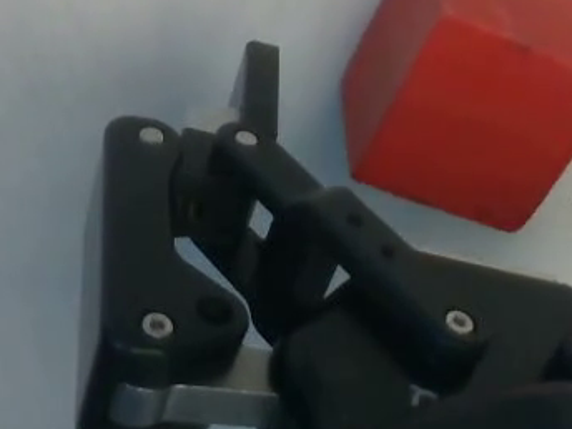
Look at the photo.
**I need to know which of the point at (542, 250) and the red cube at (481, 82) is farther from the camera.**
The point at (542, 250).

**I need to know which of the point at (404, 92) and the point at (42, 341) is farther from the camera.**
The point at (42, 341).

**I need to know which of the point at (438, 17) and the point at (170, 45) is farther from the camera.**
The point at (170, 45).

